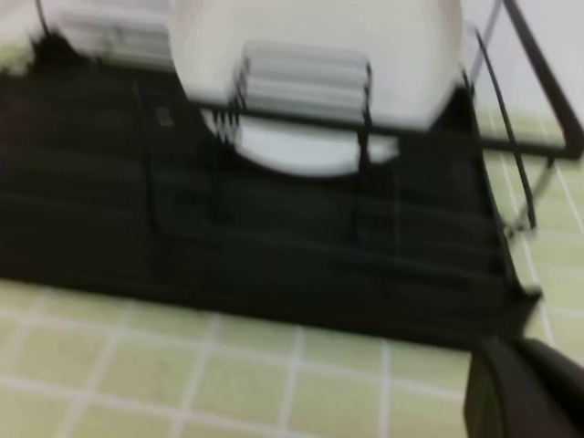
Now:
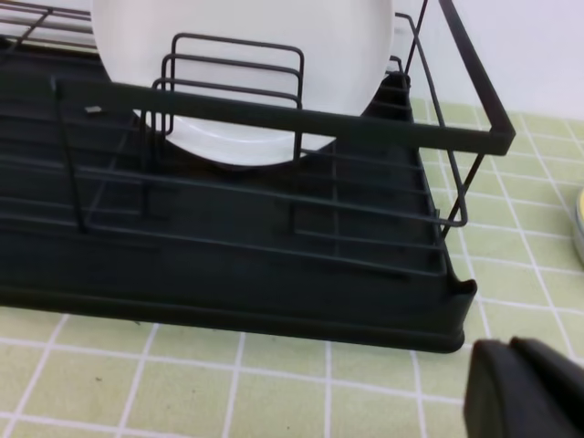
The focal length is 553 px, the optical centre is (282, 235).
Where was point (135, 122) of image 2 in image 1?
[205, 134]
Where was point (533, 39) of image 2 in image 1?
out of view
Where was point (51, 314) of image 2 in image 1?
[118, 300]
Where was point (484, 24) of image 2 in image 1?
[553, 37]
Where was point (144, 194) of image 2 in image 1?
[210, 197]
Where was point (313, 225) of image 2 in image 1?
[373, 230]
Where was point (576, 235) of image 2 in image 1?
out of view
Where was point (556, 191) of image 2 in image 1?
out of view
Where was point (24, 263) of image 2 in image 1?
[98, 255]
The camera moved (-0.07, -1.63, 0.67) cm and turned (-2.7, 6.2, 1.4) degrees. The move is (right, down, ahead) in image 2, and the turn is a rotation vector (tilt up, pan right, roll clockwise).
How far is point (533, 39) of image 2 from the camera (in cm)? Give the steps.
Same point in image 1: out of view, so can't triangulate
Depth by eye ≈ 54.7 cm
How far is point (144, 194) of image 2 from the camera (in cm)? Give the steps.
Same point in image 1: (210, 197)
Lens distortion: small
With the camera's turn undone = (210, 197) rotated by (2.7, -6.2, -1.4) degrees = (146, 172)
Disparity in y = 172 − 194 = -22 px
Pixels from centre = 172 − 235 = -63 px
Depth = (focal length × move down − pixels from centre × move ahead) ÷ disparity = (553 × (-1.63) − (-63) × 0.67) ÷ (-22) = (-901.39 − (-42.21)) ÷ (-22) = -859.18 ÷ (-22) = 39.1 cm
